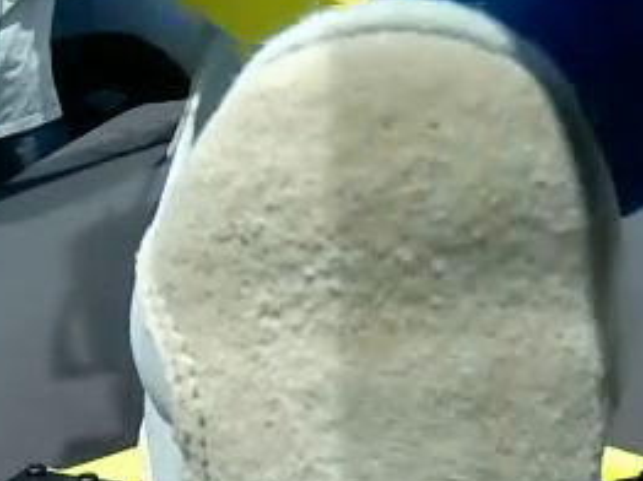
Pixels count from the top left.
So which is further, the spot at (84, 231) or the spot at (347, 185)?
Answer:
the spot at (84, 231)
Which object lies further away from the lens, the spot at (636, 251) or the spot at (339, 180)?
Answer:
the spot at (636, 251)
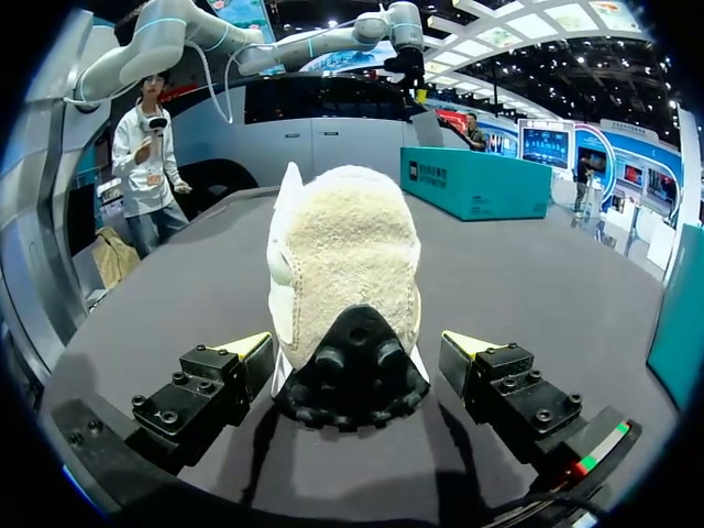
So which is further, the spot at (290, 278) or the spot at (307, 118)?
Answer:
the spot at (307, 118)
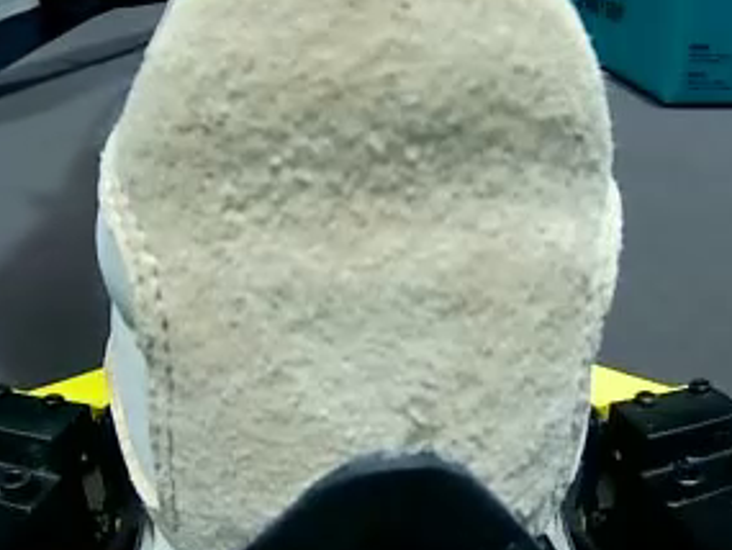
So which is further, the spot at (479, 366) or the spot at (127, 37)?
Answer:
the spot at (127, 37)
